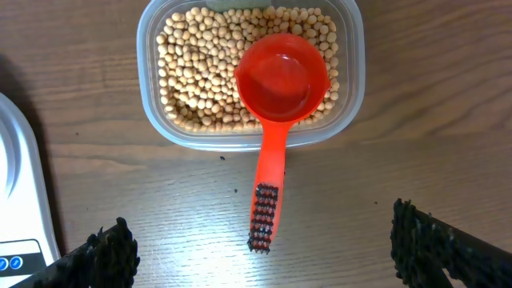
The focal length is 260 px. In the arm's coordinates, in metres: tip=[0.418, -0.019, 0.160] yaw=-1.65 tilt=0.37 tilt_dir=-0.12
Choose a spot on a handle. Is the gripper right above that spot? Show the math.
Handle: at (270, 161)
Spot straight below the gripper: (251, 184)
Offset right in the picture: about 0.013 m
Offset up in the picture: about 0.017 m
Picture right, in the arm's axes = (cos(yaw), sin(yaw)) = (cos(-1.65), sin(-1.65)) = (-0.079, -0.997)
Picture up, in the arm's axes = (-sin(yaw), cos(yaw)) = (0.997, -0.079)
Move = offset right * picture right + offset up * picture up = 0.013 * (-0.079, -0.997) + 0.017 * (0.997, -0.079) = (0.016, -0.014) m
Target = tip + move = (0.418, -0.019) + (0.016, -0.014) = (0.434, -0.033) m
Length of the move = sqrt(0.016^2 + (-0.014)^2) = 0.021 m
Lined up (within 0.02 m)? 0.021 >= 0.02, so no
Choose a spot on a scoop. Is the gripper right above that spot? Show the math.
Scoop: at (283, 84)
Spot straight below the gripper: (251, 184)
Offset right in the picture: about 0.023 m
Offset up in the picture: about 0.073 m
Picture right, in the arm's axes = (cos(yaw), sin(yaw)) = (cos(-1.65), sin(-1.65)) = (-0.079, -0.997)
Picture up, in the arm's axes = (-sin(yaw), cos(yaw)) = (0.997, -0.079)
Move = offset right * picture right + offset up * picture up = 0.023 * (-0.079, -0.997) + 0.073 * (0.997, -0.079) = (0.071, -0.029) m
Target = tip + move = (0.418, -0.019) + (0.071, -0.029) = (0.489, -0.048) m
Length of the move = sqrt(0.071^2 + (-0.029)^2) = 0.077 m
Lined up (within 0.02 m)? 0.077 >= 0.02, so no
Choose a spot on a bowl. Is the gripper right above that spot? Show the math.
Bowl: at (306, 134)
Spot straight below the gripper: (251, 184)
Offset right in the picture: about 0.041 m
Offset up in the picture: about 0.035 m
Picture right, in the arm's axes = (cos(yaw), sin(yaw)) = (cos(-1.65), sin(-1.65)) = (-0.079, -0.997)
Picture up, in the arm's axes = (-sin(yaw), cos(yaw)) = (0.997, -0.079)
Move = offset right * picture right + offset up * picture up = 0.041 * (-0.079, -0.997) + 0.035 * (0.997, -0.079) = (0.032, -0.044) m
Target = tip + move = (0.418, -0.019) + (0.032, -0.044) = (0.450, -0.063) m
Length of the move = sqrt(0.032^2 + (-0.044)^2) = 0.054 m
Lined up (within 0.02 m)? 0.054 >= 0.02, so no
